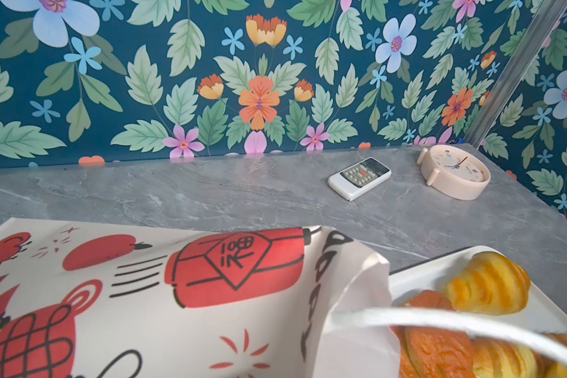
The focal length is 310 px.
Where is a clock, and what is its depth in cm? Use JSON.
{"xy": [455, 173], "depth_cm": 58.2}
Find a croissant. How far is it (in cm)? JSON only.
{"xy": [489, 289], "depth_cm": 35.0}
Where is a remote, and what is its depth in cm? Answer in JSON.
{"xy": [364, 175], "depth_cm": 53.4}
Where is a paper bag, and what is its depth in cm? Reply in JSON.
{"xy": [104, 363], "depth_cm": 12.6}
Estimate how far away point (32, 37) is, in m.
0.346
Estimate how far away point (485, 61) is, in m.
0.669
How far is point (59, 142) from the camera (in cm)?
42.1
